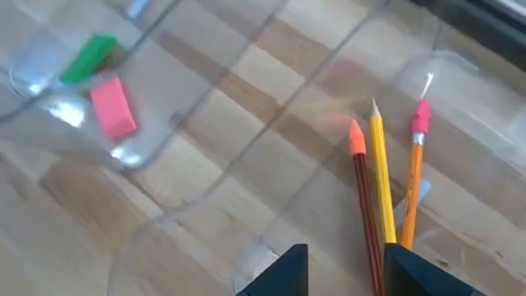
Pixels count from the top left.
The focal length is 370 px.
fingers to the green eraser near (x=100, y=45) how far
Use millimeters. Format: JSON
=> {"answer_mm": 270}
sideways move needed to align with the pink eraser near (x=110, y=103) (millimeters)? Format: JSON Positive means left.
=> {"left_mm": 159}
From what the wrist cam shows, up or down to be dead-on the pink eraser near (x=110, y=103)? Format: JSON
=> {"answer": "up"}
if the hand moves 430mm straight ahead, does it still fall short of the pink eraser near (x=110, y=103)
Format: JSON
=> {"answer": false}
